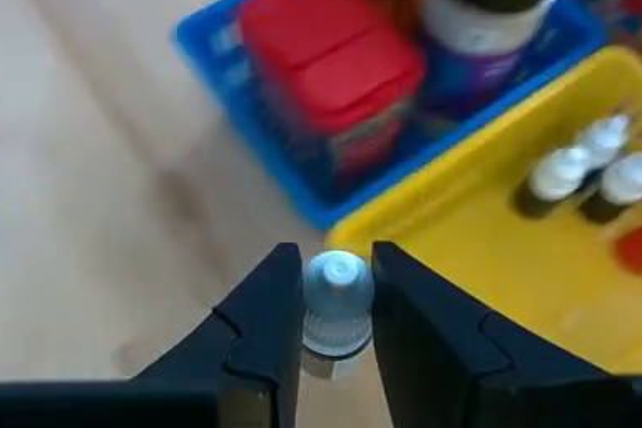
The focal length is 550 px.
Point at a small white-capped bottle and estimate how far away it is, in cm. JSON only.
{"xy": [629, 179], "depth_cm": 21.6}
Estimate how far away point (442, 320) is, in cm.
7.2
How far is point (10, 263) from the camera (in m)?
0.25
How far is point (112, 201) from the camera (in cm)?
26.3
